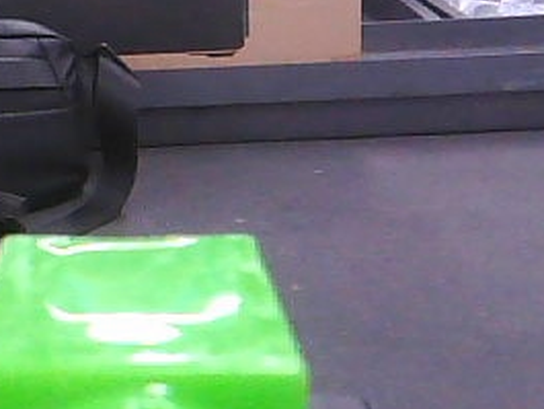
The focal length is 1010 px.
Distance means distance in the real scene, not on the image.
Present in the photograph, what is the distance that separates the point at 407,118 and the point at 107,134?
311 millimetres

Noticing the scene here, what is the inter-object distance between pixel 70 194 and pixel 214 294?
28.94 inches

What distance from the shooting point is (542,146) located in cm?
96.9

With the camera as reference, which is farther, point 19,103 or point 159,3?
point 159,3

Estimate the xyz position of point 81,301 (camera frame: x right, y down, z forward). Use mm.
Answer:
(-18, 9, 94)

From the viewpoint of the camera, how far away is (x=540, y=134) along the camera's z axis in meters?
0.997

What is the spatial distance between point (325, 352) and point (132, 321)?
1.807 feet

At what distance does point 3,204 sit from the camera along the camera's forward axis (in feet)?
2.307

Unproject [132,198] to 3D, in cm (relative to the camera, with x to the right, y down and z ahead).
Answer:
(-11.5, -0.5, 83.5)

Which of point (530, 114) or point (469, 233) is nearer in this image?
point (469, 233)

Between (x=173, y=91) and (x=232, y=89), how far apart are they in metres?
0.055

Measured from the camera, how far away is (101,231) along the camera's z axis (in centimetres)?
77.3

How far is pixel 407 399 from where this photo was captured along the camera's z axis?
0.595m

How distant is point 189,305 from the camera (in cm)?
9.5

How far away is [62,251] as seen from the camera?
4.08 inches

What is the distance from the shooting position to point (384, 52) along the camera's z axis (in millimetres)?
1157

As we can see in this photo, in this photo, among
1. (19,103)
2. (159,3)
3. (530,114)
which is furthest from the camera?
(530,114)

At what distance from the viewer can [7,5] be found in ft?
2.880

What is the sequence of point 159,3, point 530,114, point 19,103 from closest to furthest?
point 19,103 → point 159,3 → point 530,114

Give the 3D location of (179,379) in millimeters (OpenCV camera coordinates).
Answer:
(-8, 15, 85)

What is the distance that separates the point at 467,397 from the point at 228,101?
0.414 meters

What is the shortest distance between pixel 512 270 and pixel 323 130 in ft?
0.902

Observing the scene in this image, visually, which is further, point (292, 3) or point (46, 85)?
point (292, 3)
